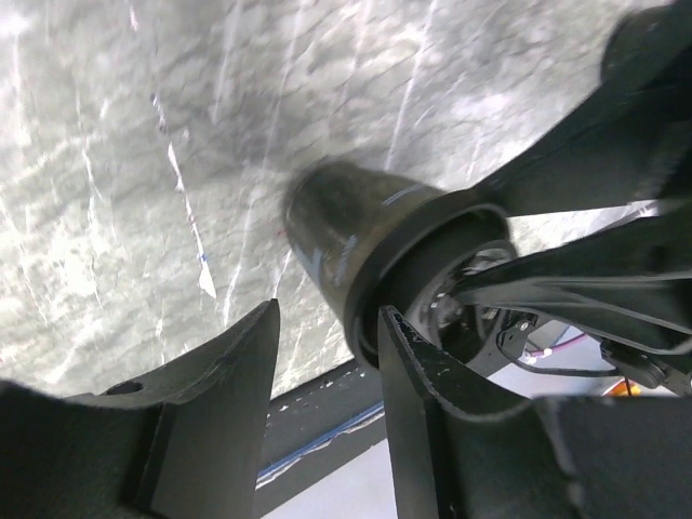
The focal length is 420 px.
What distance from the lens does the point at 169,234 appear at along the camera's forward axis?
0.205m

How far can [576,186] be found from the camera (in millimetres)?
163

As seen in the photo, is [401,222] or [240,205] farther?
[240,205]

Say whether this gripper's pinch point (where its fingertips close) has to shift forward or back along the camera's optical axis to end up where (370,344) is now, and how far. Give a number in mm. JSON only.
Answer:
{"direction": "forward", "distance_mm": 19}

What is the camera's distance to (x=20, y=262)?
0.577 feet

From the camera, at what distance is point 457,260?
0.149 meters

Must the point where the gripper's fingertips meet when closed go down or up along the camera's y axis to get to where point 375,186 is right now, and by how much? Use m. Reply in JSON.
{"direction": "up", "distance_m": 0.050}

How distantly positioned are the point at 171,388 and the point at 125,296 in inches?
6.08

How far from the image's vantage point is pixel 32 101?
154 mm

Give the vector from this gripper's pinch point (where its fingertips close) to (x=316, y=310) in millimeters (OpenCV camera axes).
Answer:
(-13, 15, 134)

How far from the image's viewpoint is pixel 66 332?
0.200 metres

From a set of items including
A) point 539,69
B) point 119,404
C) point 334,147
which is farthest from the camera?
point 539,69

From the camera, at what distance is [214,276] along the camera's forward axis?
9.04 inches

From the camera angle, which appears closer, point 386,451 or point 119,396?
point 119,396

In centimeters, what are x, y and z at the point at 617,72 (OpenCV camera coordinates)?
(8.6, -6.0, 13.2)

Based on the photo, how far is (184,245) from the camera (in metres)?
0.212

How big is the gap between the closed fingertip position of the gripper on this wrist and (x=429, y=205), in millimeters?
53

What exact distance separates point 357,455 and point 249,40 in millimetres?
355

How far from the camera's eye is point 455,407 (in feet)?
0.210

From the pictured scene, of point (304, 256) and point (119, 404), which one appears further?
point (304, 256)

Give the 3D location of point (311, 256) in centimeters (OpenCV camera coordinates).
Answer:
(-1.5, -0.2, 19.1)

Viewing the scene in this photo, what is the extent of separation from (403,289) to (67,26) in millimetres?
152

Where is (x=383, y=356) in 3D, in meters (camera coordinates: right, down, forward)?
(0.012, 0.030, 0.133)

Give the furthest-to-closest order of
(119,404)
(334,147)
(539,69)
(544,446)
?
(539,69) > (334,147) > (119,404) > (544,446)

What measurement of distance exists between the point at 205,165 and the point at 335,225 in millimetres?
71

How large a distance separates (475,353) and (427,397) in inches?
5.11
